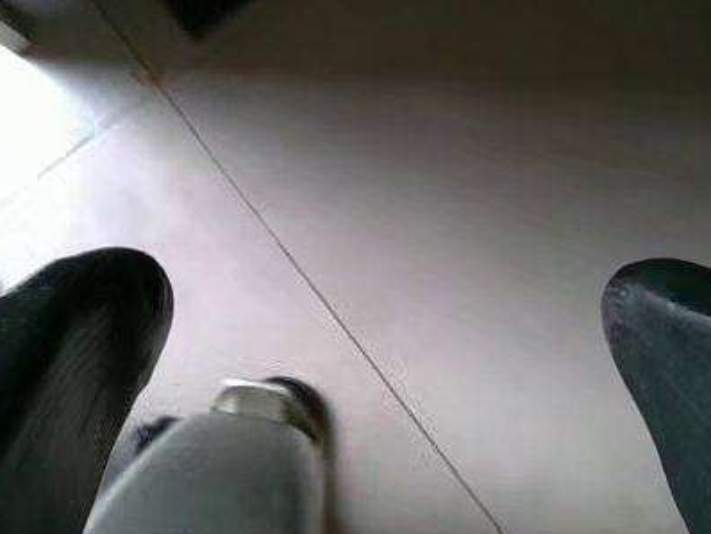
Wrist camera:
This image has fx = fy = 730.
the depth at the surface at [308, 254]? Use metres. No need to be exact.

0.65 m.

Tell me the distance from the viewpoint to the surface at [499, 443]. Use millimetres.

661 mm.

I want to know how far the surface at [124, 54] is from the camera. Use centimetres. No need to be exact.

63 cm.

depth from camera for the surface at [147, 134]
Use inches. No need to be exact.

25 in.

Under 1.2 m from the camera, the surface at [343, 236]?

Yes.

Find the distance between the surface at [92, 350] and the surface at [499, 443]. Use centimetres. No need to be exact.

62 cm.

